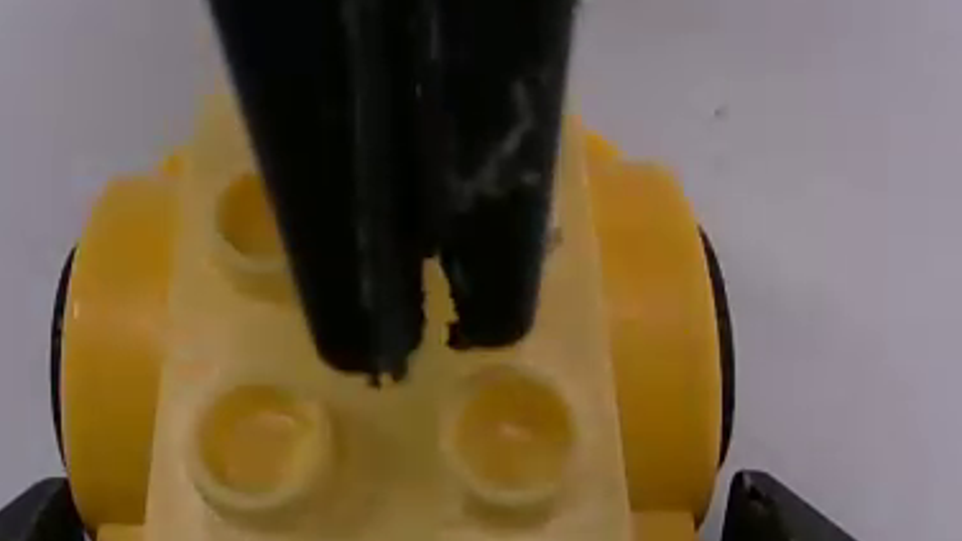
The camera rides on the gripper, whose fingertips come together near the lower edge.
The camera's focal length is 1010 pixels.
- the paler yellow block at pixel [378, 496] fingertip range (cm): 3.0
